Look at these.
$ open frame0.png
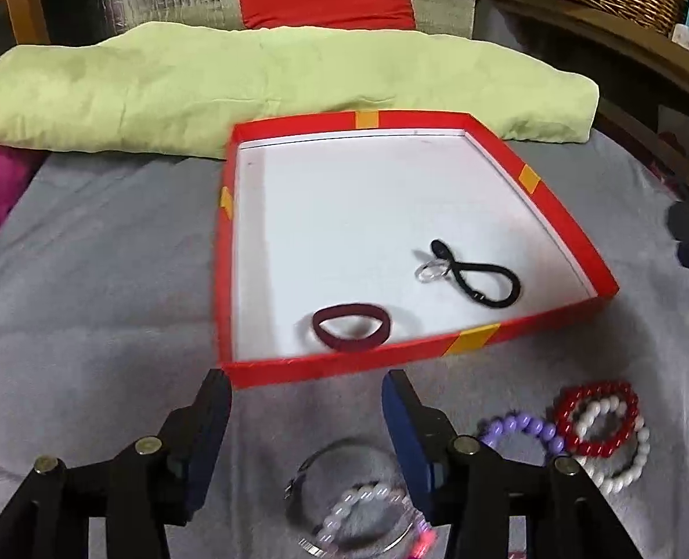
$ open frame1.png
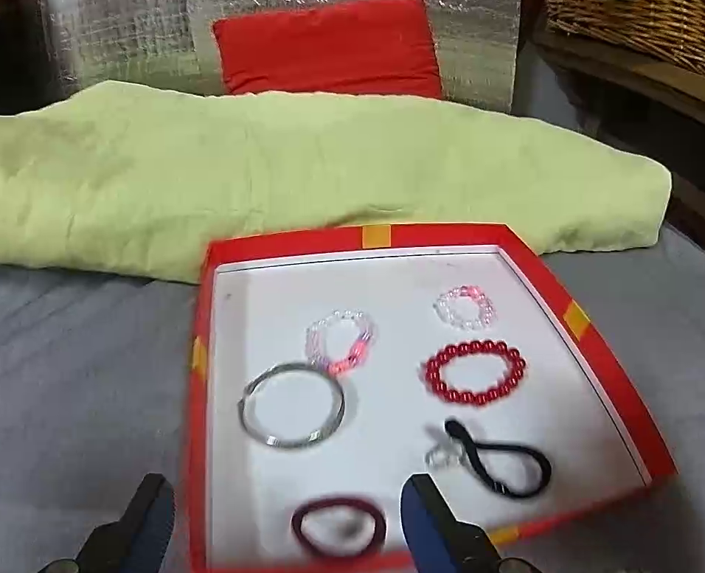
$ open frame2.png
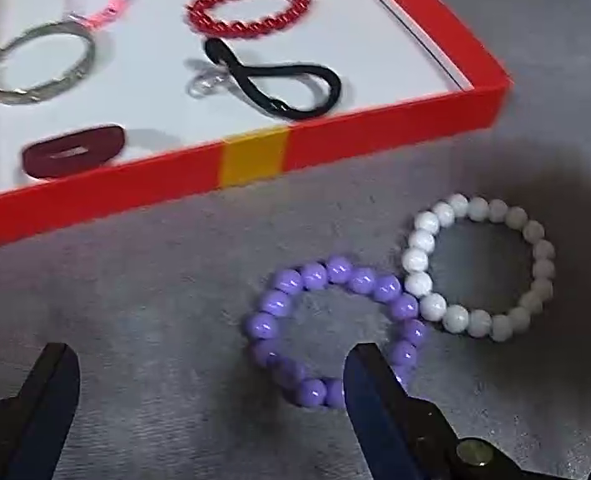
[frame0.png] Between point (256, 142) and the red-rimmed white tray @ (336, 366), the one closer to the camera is the red-rimmed white tray @ (336, 366).
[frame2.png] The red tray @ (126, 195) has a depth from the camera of 0.18 meters.
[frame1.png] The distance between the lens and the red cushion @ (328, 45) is 0.76 meters.
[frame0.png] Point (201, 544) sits 0.12 meters from the camera.
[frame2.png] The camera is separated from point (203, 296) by 0.17 meters.
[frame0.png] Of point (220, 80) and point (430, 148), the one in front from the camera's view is point (220, 80).
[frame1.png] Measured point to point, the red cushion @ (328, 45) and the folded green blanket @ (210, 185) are 0.56 meters apart.
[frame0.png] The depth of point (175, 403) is 0.17 meters.
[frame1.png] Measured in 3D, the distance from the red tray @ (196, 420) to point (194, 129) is 0.30 meters.
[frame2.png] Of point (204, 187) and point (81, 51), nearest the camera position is point (204, 187).
